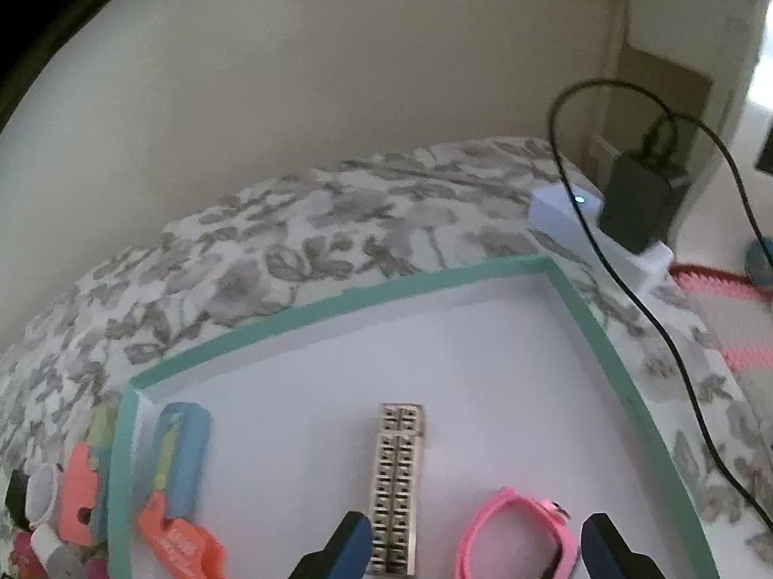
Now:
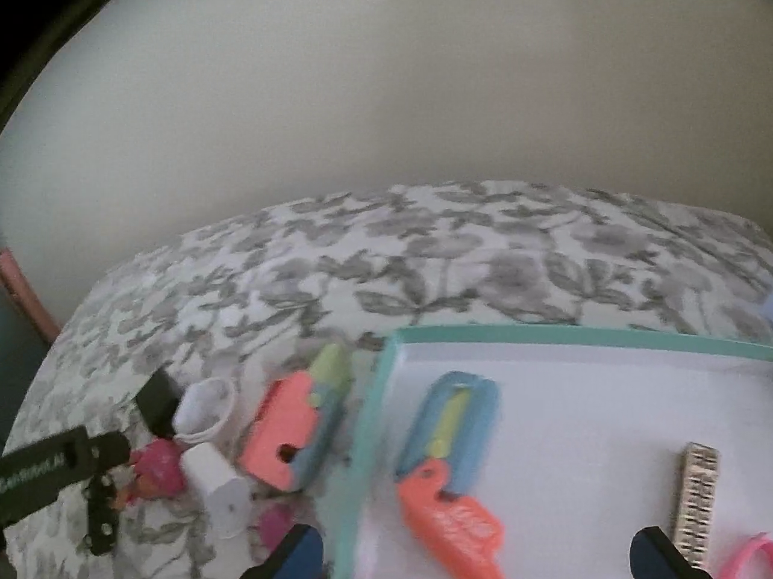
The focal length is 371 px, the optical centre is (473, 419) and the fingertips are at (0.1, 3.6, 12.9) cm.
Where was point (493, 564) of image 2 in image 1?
[203, 576]
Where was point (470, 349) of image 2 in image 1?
[189, 375]
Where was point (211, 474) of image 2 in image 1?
[45, 550]
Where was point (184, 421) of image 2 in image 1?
[31, 509]
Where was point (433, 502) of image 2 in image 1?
[159, 530]
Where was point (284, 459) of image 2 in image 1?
[84, 521]
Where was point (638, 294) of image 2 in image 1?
[360, 255]
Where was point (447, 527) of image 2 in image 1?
[168, 551]
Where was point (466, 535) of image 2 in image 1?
[180, 554]
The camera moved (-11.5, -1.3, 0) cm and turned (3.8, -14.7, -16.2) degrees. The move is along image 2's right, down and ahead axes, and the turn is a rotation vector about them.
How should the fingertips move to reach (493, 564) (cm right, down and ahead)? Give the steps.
In image 1: (203, 576)
Lens distortion: too large to triangulate
Estimated depth ≈ 14.9 cm
Right of the camera ≈ 0.8 cm
Down from the camera ≈ 6.2 cm
Offset = (right, down, depth) − fingertips = (0.8, 6.2, 14.9) − (0.1, 3.6, 12.9) = (0.7, 2.6, 2.0) cm
Between the fingers? no
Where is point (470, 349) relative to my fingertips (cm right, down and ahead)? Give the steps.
In image 1: (189, 375)
Lens distortion: too large to triangulate
Estimated depth ≈ 22.5 cm
Right of the camera = (x − centre x) × depth / focal length = (470 − 473) × 22.5 / 371 = -0.2 cm
Down from the camera = (y − centre y) × depth / focal length = (349 − 419) × 22.5 / 371 = -4.2 cm
Offset = (right, down, depth) − fingertips = (-0.2, -4.2, 22.5) − (0.1, 3.6, 12.9) = (-0.3, -7.8, 9.6) cm
Between the fingers? no
